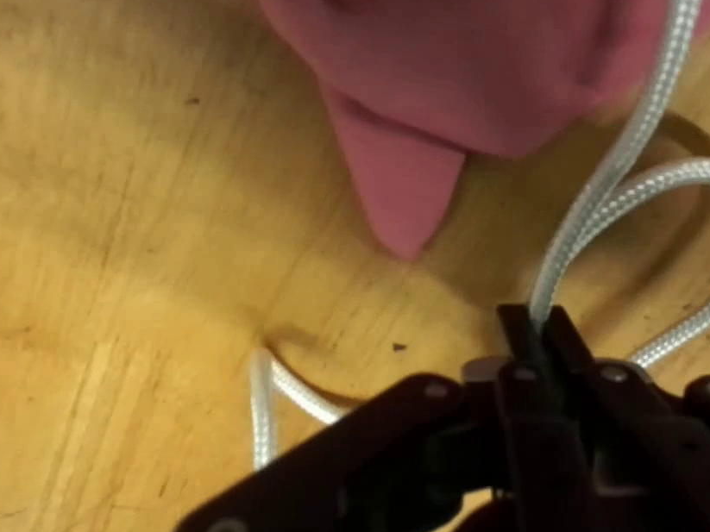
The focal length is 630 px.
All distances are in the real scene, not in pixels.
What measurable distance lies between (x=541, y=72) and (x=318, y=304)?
0.305ft

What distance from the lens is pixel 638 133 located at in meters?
0.14

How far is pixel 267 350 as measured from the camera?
0.20 meters

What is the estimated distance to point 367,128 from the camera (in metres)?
0.16

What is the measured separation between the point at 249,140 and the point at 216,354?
7.3 cm

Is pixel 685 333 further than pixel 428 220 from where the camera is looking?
Yes

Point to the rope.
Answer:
(656, 90)

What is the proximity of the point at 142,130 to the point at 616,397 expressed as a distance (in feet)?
0.42

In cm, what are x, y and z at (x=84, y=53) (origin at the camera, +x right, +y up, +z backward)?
(-6.4, 5.1, -15.7)

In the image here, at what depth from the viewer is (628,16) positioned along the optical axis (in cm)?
13.7

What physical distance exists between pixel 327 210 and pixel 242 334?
0.168ft

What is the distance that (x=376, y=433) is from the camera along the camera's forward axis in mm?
107

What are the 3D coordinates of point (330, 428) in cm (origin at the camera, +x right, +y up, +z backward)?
(-0.4, -2.8, -11.0)

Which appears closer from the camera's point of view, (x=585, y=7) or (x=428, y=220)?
(x=585, y=7)

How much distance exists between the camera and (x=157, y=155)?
0.17 m

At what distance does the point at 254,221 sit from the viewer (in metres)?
0.18

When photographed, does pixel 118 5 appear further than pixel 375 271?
No

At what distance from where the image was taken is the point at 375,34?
129 mm
